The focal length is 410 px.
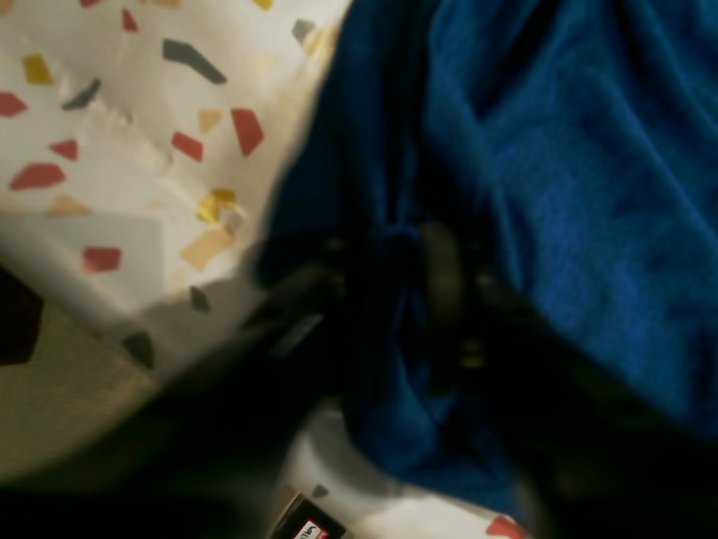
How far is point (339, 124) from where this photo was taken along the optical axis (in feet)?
0.394

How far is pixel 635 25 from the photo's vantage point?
124 mm

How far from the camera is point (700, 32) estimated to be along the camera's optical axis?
4.91 inches

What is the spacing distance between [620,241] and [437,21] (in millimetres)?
90

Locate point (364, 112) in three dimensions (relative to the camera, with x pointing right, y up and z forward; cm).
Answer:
(0.2, 4.5, 11.8)

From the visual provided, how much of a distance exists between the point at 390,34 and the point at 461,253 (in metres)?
0.074

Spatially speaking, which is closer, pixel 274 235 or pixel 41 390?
pixel 274 235

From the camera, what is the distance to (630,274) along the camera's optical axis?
0.125 m

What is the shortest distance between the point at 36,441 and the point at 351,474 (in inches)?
41.08

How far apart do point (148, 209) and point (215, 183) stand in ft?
0.067

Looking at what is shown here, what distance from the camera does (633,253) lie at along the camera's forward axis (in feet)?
0.410

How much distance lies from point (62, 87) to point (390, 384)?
0.128 m

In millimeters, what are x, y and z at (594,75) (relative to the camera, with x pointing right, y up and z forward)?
(76, 62, 123)

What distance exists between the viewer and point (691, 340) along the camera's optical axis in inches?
4.90

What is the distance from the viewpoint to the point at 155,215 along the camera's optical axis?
127 millimetres

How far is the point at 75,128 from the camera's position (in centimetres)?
12.6

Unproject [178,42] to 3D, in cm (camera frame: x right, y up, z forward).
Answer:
(-5.5, 7.0, 13.1)

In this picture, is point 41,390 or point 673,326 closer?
point 673,326

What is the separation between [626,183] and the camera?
4.90 inches

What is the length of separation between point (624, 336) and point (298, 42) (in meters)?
0.141

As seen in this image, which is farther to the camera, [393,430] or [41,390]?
[41,390]
